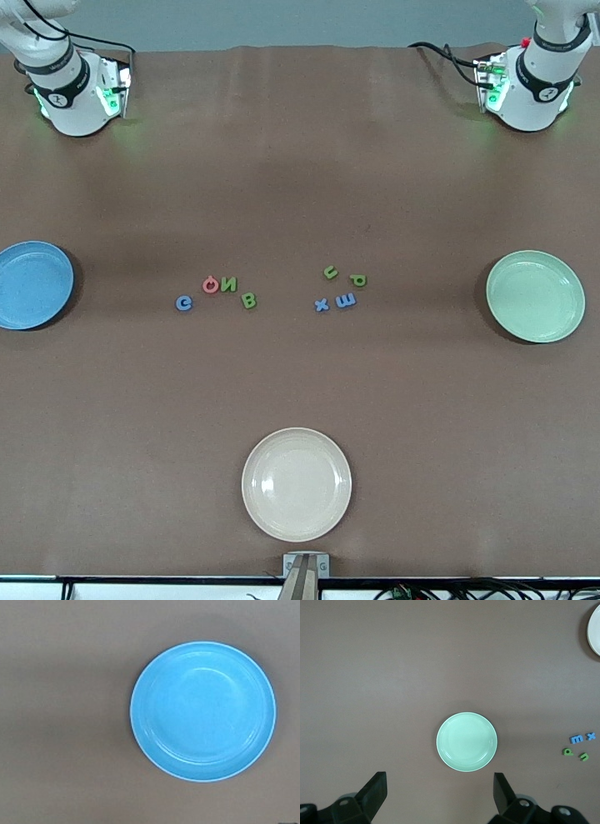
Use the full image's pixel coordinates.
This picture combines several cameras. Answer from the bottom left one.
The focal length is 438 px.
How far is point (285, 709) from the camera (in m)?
0.613
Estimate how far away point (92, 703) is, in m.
0.624
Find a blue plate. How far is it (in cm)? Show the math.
Pixel: (202, 712)
Edges: (130, 712), (275, 712)
Apparent size = 275 - 130 = 145 px
Real size ≈ 19.8 cm
Distance from the camera = focal length * real size / apparent size = 438 * 19.8 / 145 = 59.8 cm
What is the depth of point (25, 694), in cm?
62.7
